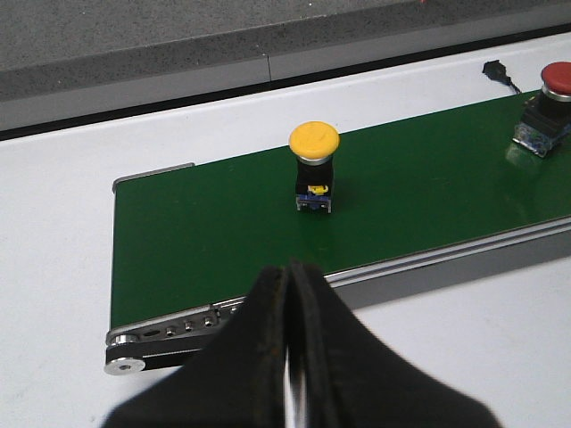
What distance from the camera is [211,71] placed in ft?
1.857

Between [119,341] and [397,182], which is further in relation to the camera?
[397,182]

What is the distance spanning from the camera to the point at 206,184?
0.408 meters

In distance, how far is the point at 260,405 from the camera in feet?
0.178

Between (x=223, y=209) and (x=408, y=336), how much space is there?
191 mm

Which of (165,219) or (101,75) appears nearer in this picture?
(165,219)

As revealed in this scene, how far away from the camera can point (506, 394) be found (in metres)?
0.340

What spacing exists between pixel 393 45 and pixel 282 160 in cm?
28.2

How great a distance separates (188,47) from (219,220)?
25.5cm

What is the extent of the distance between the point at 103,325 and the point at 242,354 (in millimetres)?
377

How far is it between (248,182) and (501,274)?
24.5 centimetres

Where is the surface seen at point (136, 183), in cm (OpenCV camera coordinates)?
(-14.0, -1.2, 41.5)

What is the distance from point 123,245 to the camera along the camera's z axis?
371mm

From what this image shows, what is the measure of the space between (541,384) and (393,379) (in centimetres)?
35.5

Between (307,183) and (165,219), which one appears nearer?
(307,183)

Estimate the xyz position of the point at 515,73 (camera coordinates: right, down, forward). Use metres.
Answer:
(0.299, -0.160, 0.580)

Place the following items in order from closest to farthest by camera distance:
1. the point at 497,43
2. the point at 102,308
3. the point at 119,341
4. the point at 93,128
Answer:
1. the point at 119,341
2. the point at 102,308
3. the point at 93,128
4. the point at 497,43

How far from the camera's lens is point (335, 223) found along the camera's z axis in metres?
0.367

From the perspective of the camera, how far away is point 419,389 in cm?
5.9

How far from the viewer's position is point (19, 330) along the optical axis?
40.2 cm

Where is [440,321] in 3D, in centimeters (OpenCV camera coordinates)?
(13.2, 10.7, 37.9)

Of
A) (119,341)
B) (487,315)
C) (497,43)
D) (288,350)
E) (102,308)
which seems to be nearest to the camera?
(288,350)

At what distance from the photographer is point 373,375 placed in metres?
0.063
